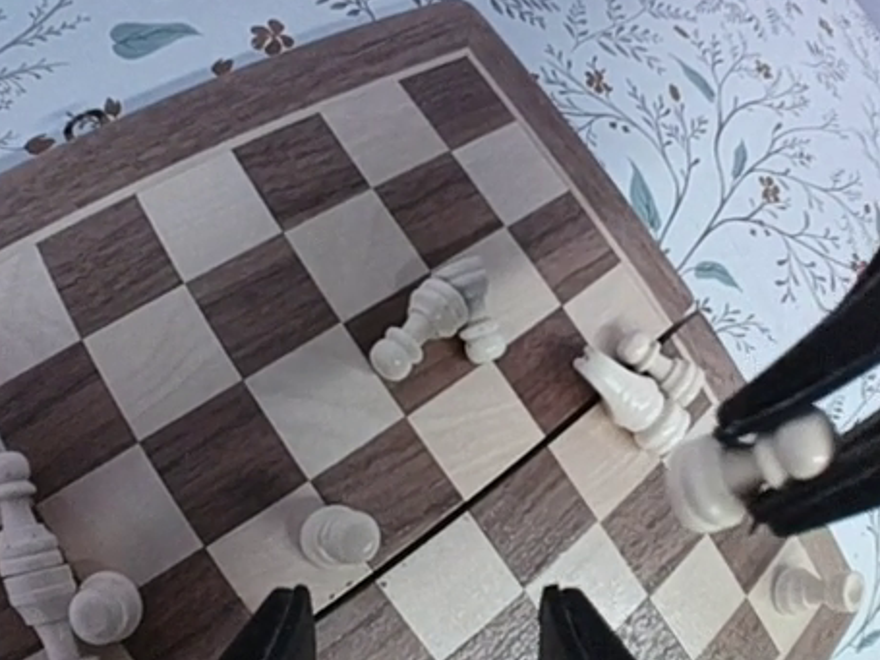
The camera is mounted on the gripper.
In your own frame, how far and which ways do you need to move to touch the pale pawn at (712,477)?
a) left by 4 centimeters, down by 2 centimeters and forward by 1 centimeter
b) left by 4 centimeters, up by 2 centimeters and forward by 1 centimeter
c) right by 4 centimeters, down by 2 centimeters and forward by 1 centimeter
d) right by 4 centimeters, up by 2 centimeters and forward by 1 centimeter
Answer:
d)
